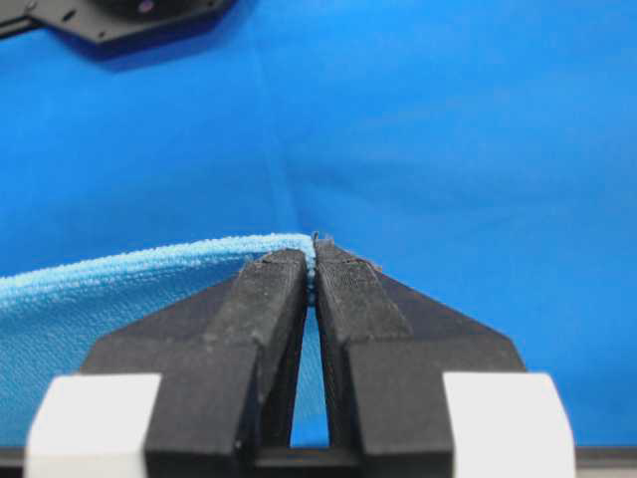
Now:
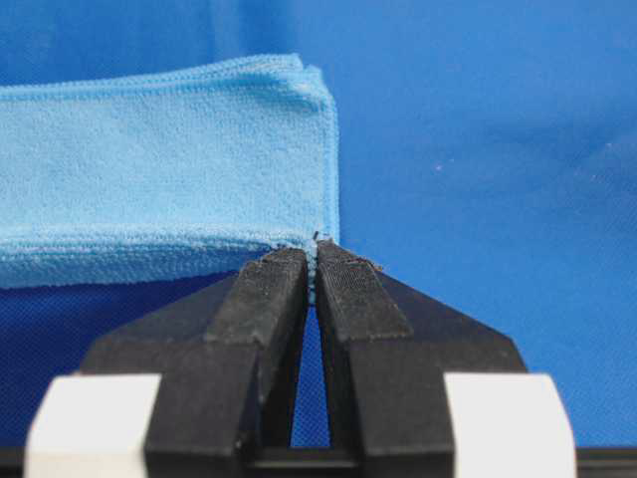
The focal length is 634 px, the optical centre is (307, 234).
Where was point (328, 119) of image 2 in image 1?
hidden
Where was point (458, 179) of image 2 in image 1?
hidden
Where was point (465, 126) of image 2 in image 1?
hidden
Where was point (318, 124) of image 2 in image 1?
hidden
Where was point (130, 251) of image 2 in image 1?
moved
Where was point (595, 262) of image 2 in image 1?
out of view
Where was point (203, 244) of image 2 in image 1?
moved
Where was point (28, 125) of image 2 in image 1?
hidden
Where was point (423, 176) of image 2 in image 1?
hidden
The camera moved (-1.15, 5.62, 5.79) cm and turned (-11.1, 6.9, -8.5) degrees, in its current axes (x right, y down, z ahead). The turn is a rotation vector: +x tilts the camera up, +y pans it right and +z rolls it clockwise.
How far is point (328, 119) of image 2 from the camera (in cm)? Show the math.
Match in image 1: hidden, so can't triangulate
Depth by eye ≈ 19.3 cm
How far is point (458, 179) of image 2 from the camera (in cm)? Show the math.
Match in image 1: hidden, so can't triangulate
Depth by eye ≈ 22.2 cm
